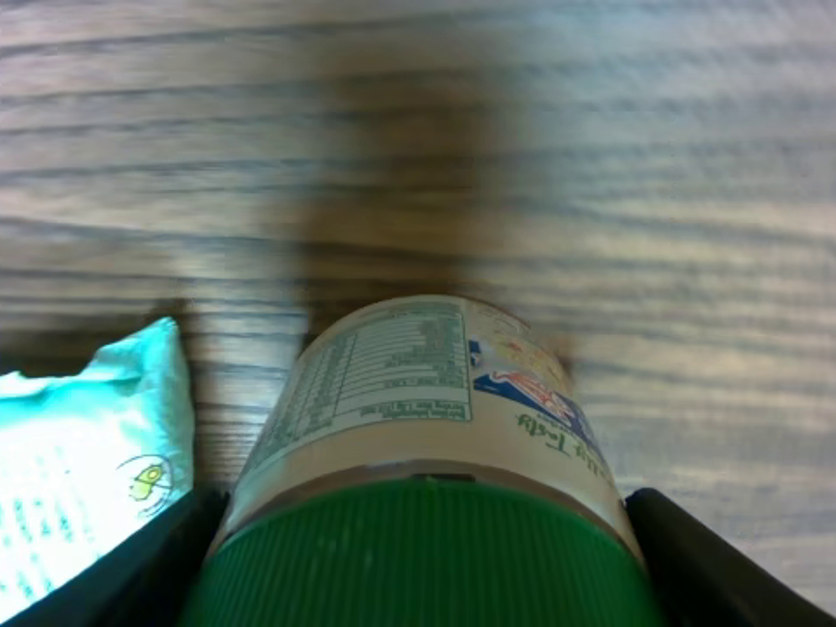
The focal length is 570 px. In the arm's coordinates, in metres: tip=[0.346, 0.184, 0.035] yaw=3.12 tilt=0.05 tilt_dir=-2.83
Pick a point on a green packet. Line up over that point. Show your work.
Green packet: at (42, 462)
Where the gripper would land: (434, 389)
Gap right in the picture ~ -0.073 m
Gap up in the picture ~ 0.002 m
Picture right, in the arm's axes = (cos(yaw), sin(yaw)) = (cos(3.12), sin(3.12)) = (-1.000, 0.022)
Picture up, in the arm's axes = (-sin(yaw), cos(yaw)) = (-0.022, -1.000)
Move = gap right * picture right + gap up * picture up = -0.073 * (-1.000, 0.022) + 0.002 * (-0.022, -1.000) = (0.073, -0.004) m
New position = tip + move = (0.346, 0.184) + (0.073, -0.004) = (0.419, 0.180) m
Distance to move = sqrt(0.073**2 + (-0.004)**2) = 0.073 m
Already lined up (within 0.02 m)? 0.073 >= 0.02, so no
